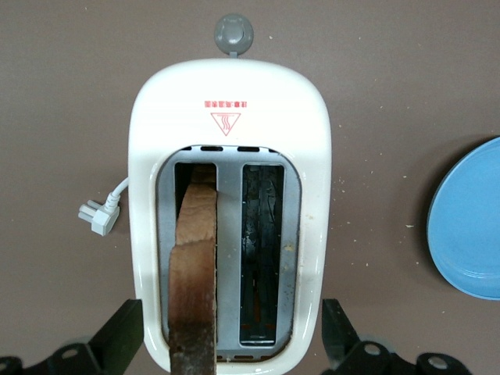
**Question:** Camera view: the blue plate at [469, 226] left or right of the gripper? Reply in plain English.
**Answer:** Confirmed: right.

**Question:** In its own camera frame, must the tool tip rise or drop to point straight at the white toaster? Reply in plain English.
**Answer:** Up, in the image.

**Question:** How far ahead of the fingertips, in the direction they point, is the blue plate? [cm] Reply in plain English.
**Answer:** Roughly 19.2cm ahead of the tips.

